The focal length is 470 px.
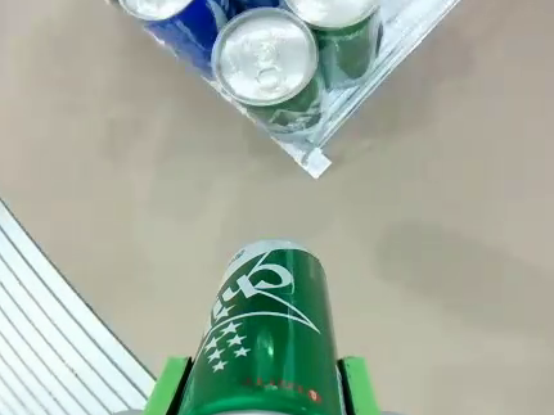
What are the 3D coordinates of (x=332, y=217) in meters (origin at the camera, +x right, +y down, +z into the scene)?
(0.043, 0.008, 0.360)

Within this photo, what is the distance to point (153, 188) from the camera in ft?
1.258

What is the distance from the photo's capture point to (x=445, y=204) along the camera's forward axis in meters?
0.345

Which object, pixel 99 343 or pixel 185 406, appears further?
pixel 99 343

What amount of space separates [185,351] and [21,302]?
1.060 ft

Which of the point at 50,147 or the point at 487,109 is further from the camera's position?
the point at 50,147

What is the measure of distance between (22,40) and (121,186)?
20.2 cm

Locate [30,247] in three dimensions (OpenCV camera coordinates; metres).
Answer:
(-0.326, 0.047, 0.551)

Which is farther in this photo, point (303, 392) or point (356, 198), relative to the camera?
point (356, 198)

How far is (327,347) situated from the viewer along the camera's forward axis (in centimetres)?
13.5

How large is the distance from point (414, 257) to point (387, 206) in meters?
0.045

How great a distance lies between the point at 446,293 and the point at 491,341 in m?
0.058

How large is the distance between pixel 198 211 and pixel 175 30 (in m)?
0.166

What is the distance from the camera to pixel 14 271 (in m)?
0.557

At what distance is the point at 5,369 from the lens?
564 mm

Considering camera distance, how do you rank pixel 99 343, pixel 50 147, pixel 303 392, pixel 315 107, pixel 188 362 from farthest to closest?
pixel 99 343, pixel 50 147, pixel 315 107, pixel 188 362, pixel 303 392

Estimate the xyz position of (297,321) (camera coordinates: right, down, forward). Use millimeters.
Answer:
(6, 34, 136)

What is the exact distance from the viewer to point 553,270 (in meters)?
0.331

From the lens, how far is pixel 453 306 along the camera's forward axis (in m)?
0.345

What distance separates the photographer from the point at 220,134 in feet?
1.226

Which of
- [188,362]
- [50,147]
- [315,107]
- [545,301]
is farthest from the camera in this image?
[50,147]

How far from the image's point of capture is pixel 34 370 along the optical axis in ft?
1.824
